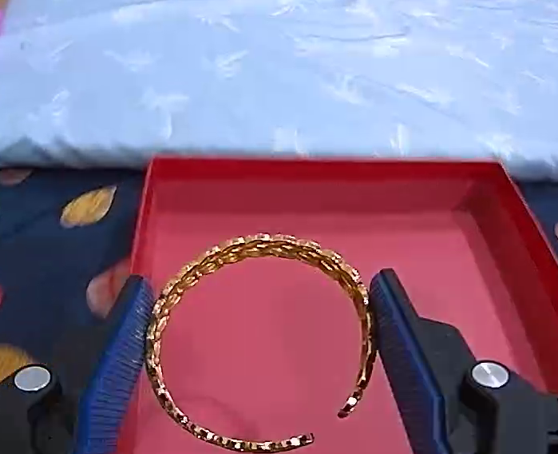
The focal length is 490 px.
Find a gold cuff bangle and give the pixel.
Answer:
(258, 344)

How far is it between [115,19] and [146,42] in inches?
2.32

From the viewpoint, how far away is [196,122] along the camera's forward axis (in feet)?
1.120

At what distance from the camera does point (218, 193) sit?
314 millimetres

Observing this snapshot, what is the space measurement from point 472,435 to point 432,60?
0.443 metres

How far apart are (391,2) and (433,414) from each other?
0.565m

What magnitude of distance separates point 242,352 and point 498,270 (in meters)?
0.182

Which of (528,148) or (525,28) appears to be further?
(525,28)

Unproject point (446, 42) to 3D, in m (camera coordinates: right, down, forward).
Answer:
(0.184, -0.193, 0.481)

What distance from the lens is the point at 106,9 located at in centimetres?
44.6

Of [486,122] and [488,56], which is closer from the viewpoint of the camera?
[486,122]

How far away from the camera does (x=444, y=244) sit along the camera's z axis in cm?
32.8

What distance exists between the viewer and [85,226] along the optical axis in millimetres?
307

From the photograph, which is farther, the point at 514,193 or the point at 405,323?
the point at 514,193

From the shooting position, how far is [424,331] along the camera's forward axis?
94mm

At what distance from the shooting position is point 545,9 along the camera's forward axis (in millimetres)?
641

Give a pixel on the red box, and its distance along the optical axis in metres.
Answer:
(554,276), 0.259 metres

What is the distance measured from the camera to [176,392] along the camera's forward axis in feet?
0.793

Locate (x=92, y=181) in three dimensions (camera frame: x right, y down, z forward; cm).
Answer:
(-13.4, -3.0, 33.3)
